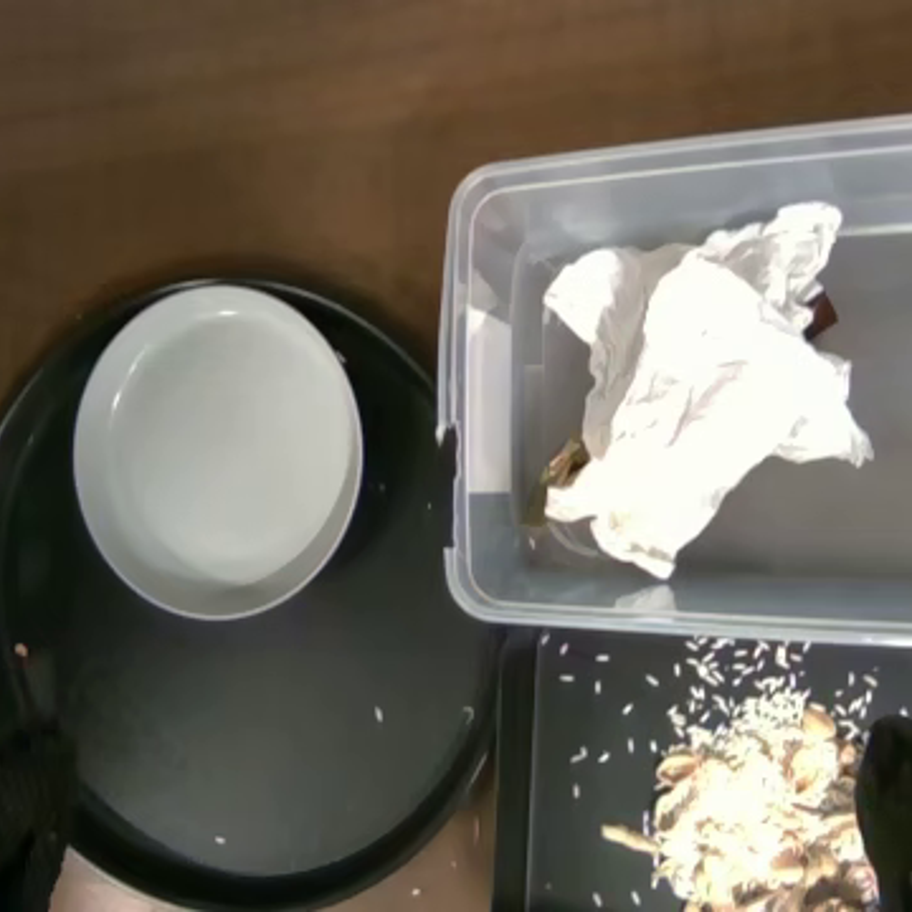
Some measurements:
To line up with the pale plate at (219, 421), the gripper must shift left.
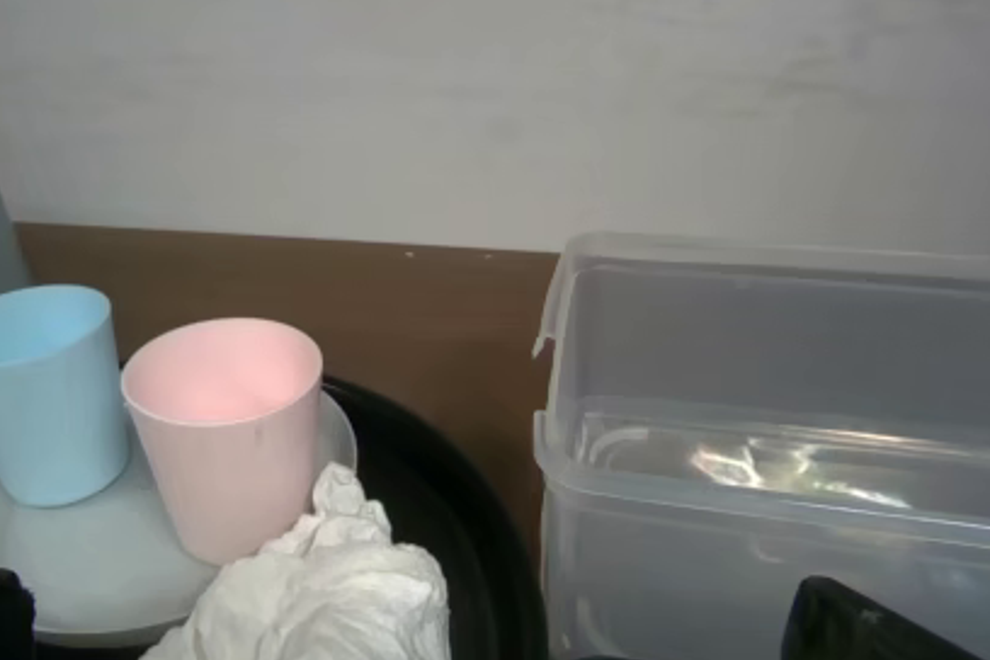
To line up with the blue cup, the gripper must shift left.
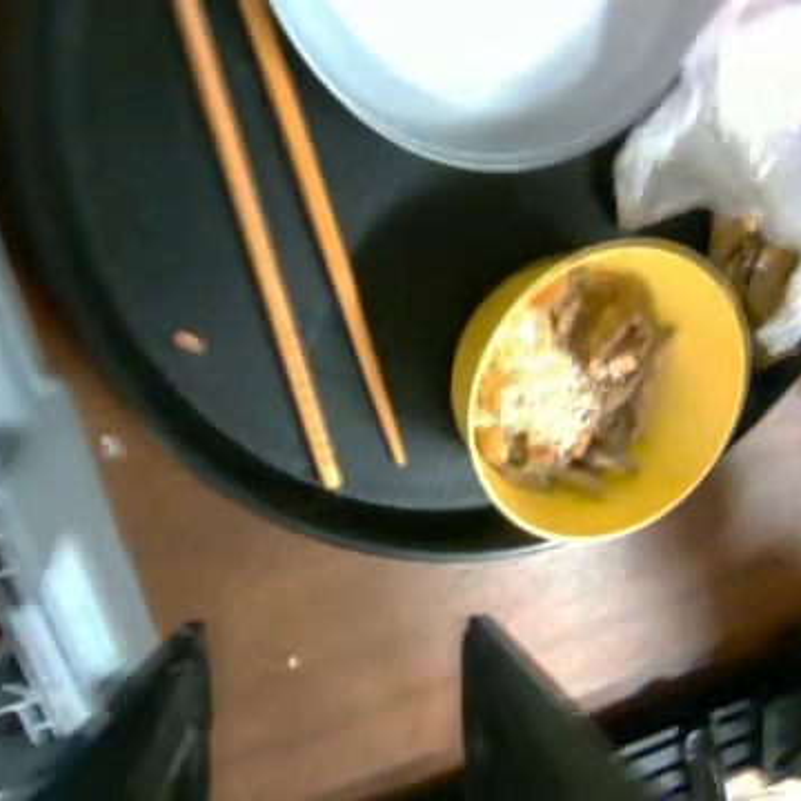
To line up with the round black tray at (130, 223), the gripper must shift left.
